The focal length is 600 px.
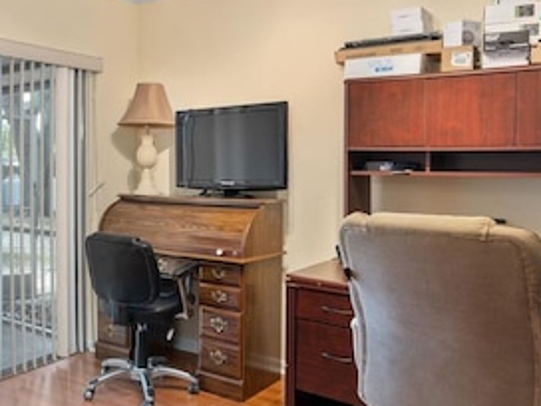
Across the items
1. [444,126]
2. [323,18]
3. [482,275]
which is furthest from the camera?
[323,18]

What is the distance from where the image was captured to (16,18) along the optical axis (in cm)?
330

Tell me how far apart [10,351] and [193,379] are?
114 centimetres

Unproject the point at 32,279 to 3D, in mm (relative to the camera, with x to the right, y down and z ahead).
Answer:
(-1490, 485, 3530)

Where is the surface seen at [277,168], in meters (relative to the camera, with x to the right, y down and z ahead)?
(0.02, -0.21, 3.62)

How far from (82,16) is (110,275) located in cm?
181

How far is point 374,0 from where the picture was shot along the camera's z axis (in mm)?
3425

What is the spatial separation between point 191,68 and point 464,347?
272 cm

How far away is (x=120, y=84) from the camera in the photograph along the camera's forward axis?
4114mm

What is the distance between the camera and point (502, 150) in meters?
2.96

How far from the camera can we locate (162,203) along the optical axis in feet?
12.4

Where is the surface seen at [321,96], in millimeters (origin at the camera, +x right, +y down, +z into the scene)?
(267, -622, 3597)

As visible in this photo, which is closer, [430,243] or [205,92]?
[430,243]

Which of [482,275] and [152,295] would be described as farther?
[152,295]

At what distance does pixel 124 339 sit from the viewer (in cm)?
374

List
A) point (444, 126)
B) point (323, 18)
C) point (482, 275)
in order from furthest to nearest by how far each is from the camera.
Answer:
point (323, 18) > point (444, 126) > point (482, 275)

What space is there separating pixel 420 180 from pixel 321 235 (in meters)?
0.63

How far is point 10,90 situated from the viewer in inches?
131

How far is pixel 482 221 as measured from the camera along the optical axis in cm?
182

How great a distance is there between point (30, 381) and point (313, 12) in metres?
2.73

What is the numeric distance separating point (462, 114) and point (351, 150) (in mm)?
534

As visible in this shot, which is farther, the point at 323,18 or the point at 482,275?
the point at 323,18

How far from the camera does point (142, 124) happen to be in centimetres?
385
